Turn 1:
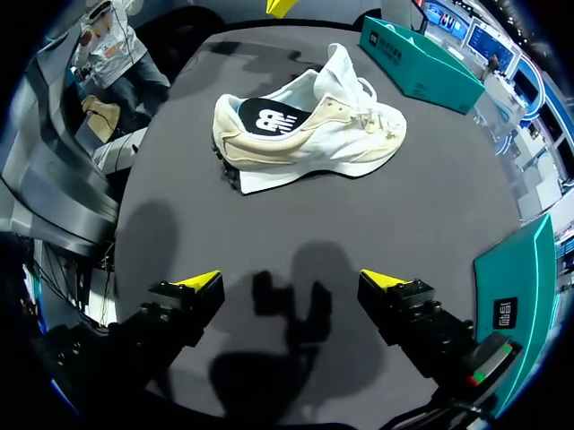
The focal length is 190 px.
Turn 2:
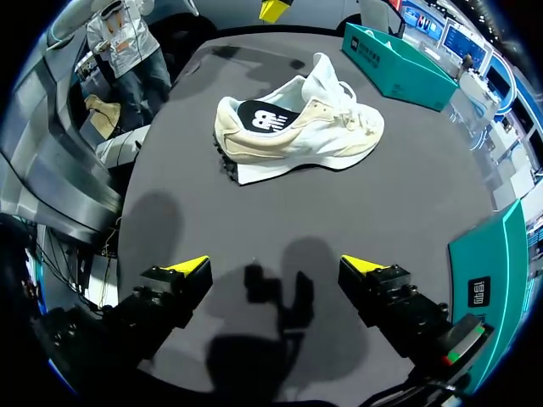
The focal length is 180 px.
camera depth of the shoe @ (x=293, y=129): 200 millimetres
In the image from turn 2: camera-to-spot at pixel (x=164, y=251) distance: 226 millimetres
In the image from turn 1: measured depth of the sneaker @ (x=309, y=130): 181 millimetres
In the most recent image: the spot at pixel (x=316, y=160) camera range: 267 millimetres
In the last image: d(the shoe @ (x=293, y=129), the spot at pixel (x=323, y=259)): 170 millimetres
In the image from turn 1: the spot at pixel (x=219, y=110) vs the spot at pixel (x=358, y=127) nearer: the spot at pixel (x=219, y=110)
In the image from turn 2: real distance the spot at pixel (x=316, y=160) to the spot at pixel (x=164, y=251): 272 millimetres
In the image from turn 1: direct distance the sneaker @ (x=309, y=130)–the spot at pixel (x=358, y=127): 71 millimetres
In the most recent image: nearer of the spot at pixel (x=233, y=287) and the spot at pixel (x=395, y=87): the spot at pixel (x=233, y=287)
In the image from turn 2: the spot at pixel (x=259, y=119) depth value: 219 millimetres
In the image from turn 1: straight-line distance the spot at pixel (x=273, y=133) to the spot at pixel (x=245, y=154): 40 millimetres
